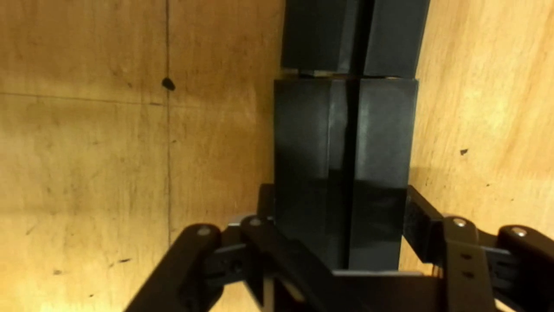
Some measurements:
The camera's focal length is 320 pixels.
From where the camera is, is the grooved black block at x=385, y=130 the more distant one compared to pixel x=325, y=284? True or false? true
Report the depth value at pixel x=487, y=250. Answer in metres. 0.114
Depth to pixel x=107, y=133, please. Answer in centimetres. 15.9
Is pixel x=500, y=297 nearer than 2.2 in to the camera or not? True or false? false
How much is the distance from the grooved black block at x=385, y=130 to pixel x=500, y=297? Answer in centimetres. 7.6
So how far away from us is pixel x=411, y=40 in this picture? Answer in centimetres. 13.8
